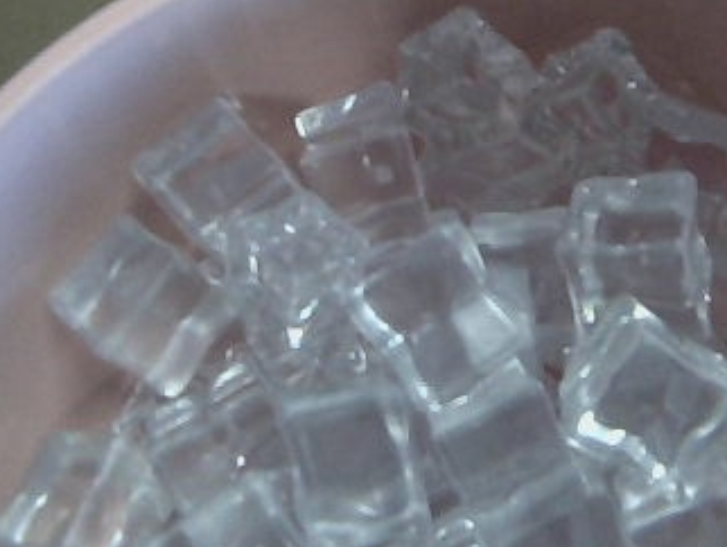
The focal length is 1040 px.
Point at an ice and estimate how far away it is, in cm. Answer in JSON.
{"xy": [143, 306], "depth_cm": 19.0}
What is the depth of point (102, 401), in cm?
19.6
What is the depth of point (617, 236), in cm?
18.3
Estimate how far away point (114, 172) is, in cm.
18.2
